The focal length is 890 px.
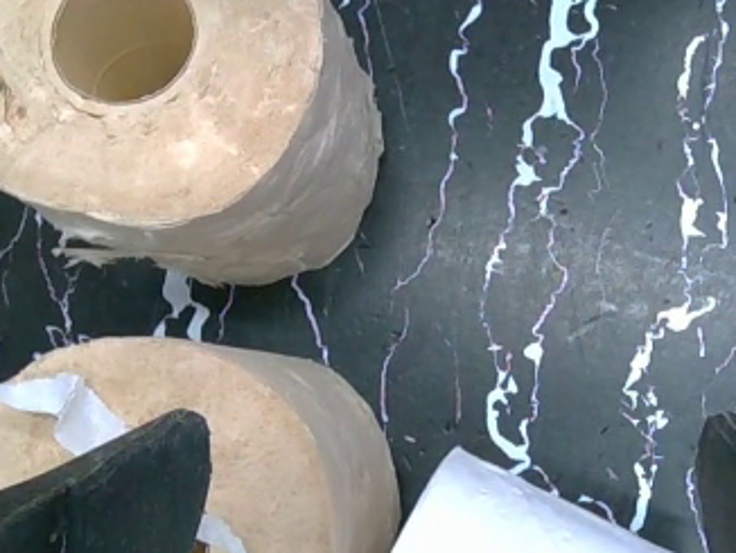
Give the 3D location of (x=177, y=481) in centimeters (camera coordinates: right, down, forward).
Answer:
(-2.8, 3.1, 13.7)

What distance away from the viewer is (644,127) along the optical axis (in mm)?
336

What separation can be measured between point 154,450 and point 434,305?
22.0cm

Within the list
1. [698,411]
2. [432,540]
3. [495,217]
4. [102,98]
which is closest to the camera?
[432,540]

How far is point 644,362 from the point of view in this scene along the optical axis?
32.4cm

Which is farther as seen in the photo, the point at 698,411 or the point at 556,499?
the point at 698,411

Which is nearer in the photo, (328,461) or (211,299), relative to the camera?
(328,461)

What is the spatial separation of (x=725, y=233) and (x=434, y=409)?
0.426 feet

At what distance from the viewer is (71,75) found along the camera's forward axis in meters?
0.267

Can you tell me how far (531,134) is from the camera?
0.344 metres

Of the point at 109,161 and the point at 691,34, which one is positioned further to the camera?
the point at 691,34

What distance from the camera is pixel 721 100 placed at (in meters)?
0.332

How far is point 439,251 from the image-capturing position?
1.129 ft

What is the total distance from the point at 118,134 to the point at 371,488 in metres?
0.128

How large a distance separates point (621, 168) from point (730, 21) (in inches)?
2.85

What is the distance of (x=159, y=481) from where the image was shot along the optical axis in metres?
0.130

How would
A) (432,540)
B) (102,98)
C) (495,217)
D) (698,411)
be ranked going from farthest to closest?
(495,217), (698,411), (102,98), (432,540)

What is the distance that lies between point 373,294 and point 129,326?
0.316 ft

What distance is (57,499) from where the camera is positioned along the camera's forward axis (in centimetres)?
10.4

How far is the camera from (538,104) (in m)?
0.345

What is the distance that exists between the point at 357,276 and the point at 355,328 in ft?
0.066

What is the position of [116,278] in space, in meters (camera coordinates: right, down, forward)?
(-0.097, 0.001, 0.366)

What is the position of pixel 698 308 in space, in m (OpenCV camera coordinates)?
(0.125, 0.012, 0.323)
